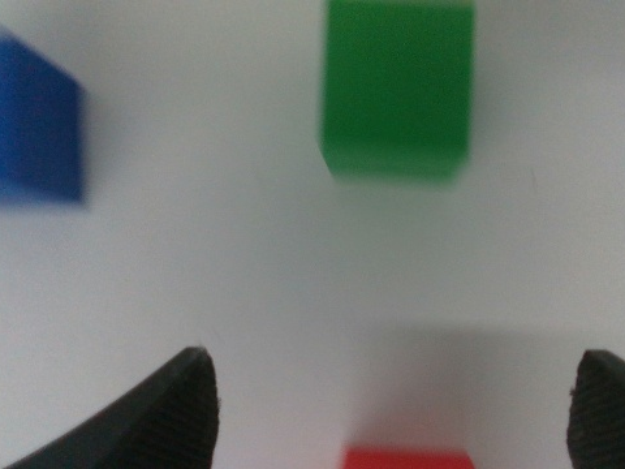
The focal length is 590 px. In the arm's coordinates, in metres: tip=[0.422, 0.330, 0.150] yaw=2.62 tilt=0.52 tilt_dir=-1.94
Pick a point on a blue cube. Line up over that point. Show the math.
Blue cube: pixel (9, 120)
Spot straight below the gripper: (405, 360)
Error right in the picture ≈ -0.129 m
Error up in the picture ≈ 0.079 m
Picture right, in the arm's axes = (cos(yaw), sin(yaw)) = (cos(2.62), sin(2.62)) = (-0.867, 0.498)
Picture up, in the arm's axes = (-sin(yaw), cos(yaw)) = (-0.498, -0.867)
Move = error right × picture right + error up × picture up = -0.129 × (-0.867, 0.498) + 0.079 × (-0.498, -0.867) = (0.073, -0.133) m
New position = tip + move = (0.422, 0.330) + (0.073, -0.133) = (0.495, 0.197) m
Distance to move = √(0.073² + (-0.133)²) = 0.152 m
Already lined up (within 0.02 m)? 0.152 ≥ 0.02, so no
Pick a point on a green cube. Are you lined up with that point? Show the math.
Green cube: pixel (397, 90)
Spot straight below the gripper: (405, 360)
Error right in the picture ≈ -0.001 m
Error up in the picture ≈ 0.090 m
Picture right, in the arm's axes = (cos(yaw), sin(yaw)) = (cos(2.62), sin(2.62)) = (-0.867, 0.498)
Picture up, in the arm's axes = (-sin(yaw), cos(yaw)) = (-0.498, -0.867)
Move = error right × picture right + error up × picture up = -0.001 × (-0.867, 0.498) + 0.090 × (-0.498, -0.867) = (-0.044, -0.079) m
New position = tip + move = (0.422, 0.330) + (-0.044, -0.079) = (0.378, 0.251) m
Distance to move = √((-0.044)² + (-0.079)²) = 0.090 m
Lined up (within 0.02 m)? 0.090 ≥ 0.02, so no
